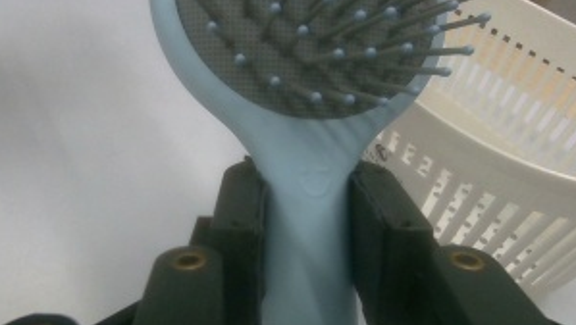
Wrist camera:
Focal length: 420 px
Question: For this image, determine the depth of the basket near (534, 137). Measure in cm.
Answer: I'd say 23.5 cm.

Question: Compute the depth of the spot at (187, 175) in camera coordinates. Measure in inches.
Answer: The spot at (187, 175) sits about 9.8 in away.

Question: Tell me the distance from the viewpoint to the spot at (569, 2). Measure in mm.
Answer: The depth is 1840 mm.

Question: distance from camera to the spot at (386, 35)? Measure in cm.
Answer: I'd estimate 9.0 cm.

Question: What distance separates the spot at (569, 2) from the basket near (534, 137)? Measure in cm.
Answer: approx 203.6 cm

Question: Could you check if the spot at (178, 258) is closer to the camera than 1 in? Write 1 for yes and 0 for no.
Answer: 0

